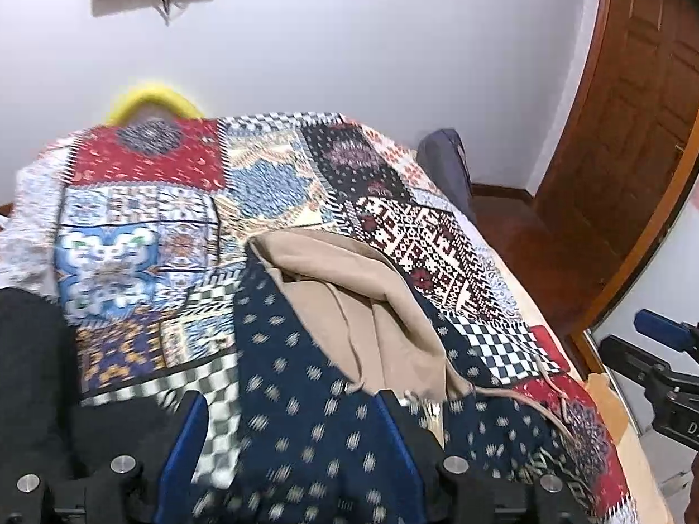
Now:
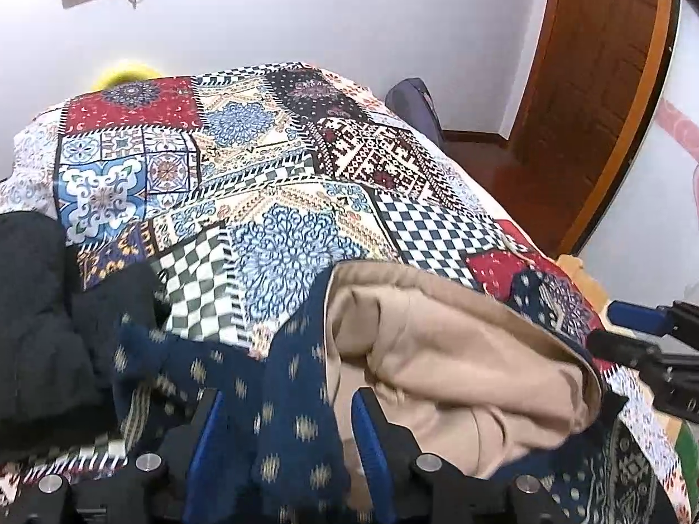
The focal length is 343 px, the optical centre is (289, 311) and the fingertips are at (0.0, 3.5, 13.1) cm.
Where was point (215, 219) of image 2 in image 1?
[234, 340]
